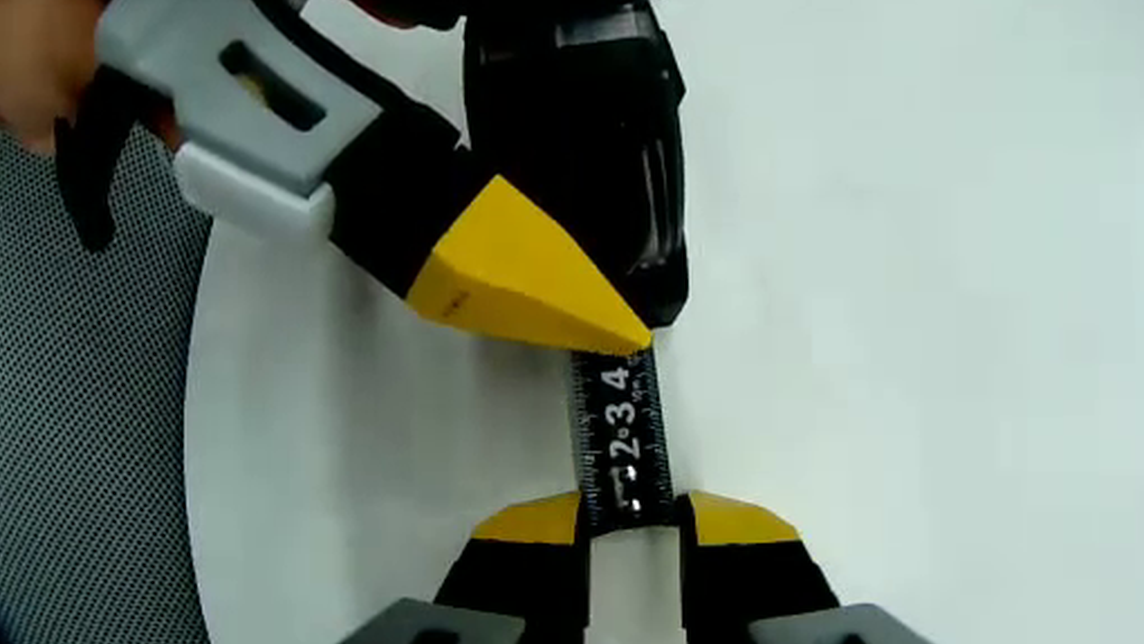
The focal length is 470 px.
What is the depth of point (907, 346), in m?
0.135
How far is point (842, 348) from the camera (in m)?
0.137
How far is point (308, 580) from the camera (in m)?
0.111
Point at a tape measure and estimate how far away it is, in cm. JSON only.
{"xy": [620, 445], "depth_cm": 11.5}
